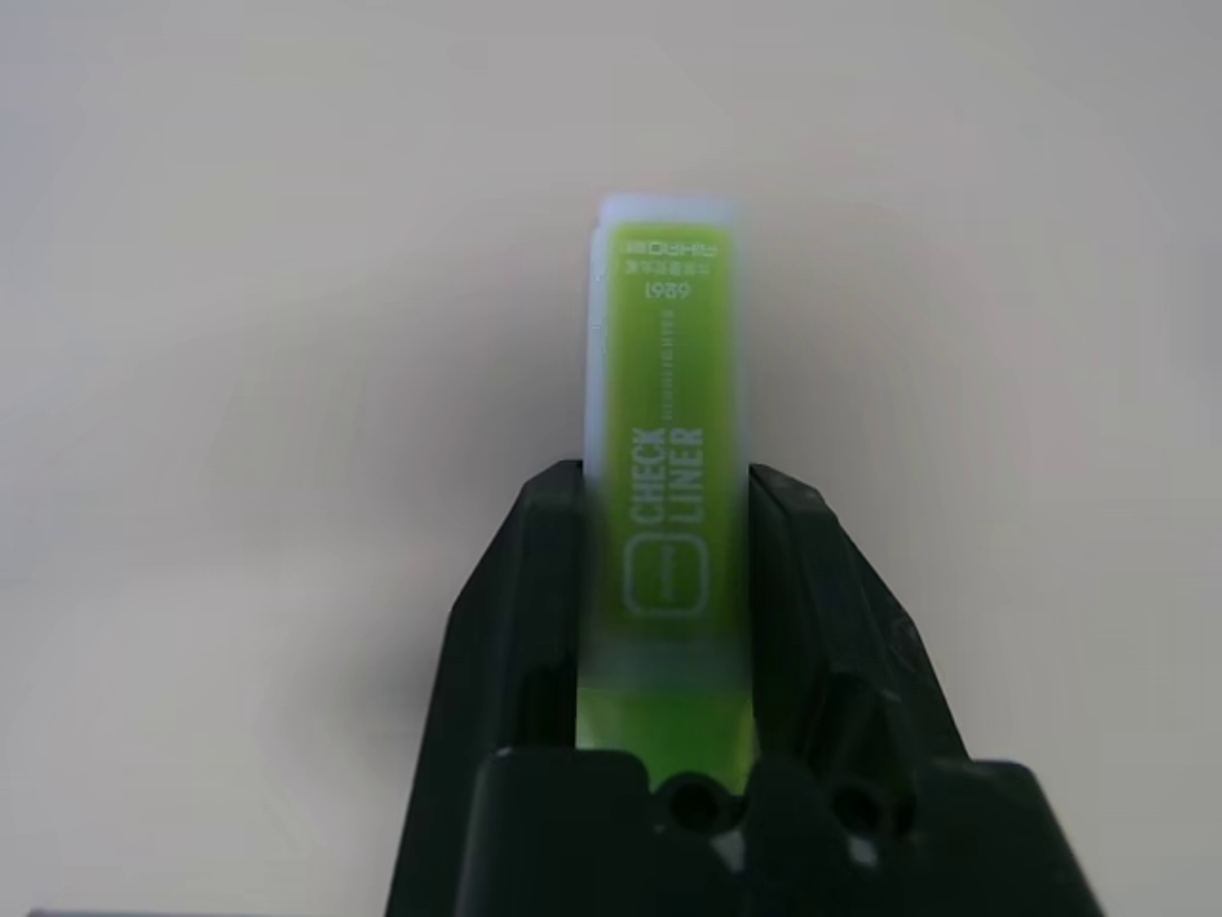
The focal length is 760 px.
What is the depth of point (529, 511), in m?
0.09
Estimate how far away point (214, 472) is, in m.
0.12
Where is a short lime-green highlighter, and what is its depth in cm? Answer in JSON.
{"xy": [663, 516], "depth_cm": 10.1}
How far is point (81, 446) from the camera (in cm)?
12.6
